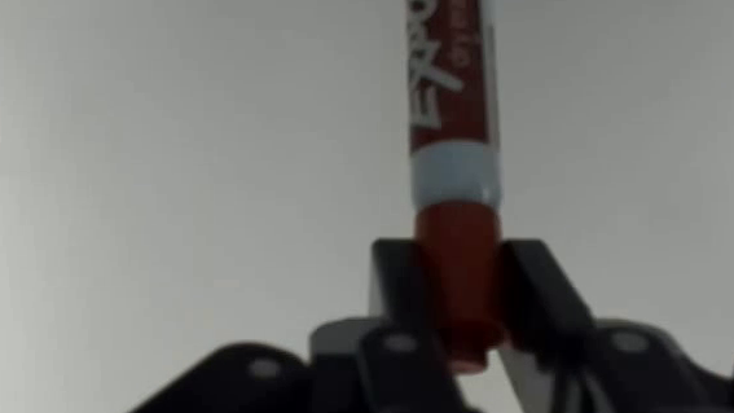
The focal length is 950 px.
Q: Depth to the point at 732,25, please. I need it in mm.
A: around 328 mm
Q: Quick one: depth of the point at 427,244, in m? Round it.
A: around 0.17 m
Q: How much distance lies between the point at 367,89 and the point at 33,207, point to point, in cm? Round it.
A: around 11 cm
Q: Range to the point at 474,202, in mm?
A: around 169 mm
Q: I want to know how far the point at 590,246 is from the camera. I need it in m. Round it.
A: around 0.34 m
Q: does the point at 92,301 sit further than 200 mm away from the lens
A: yes
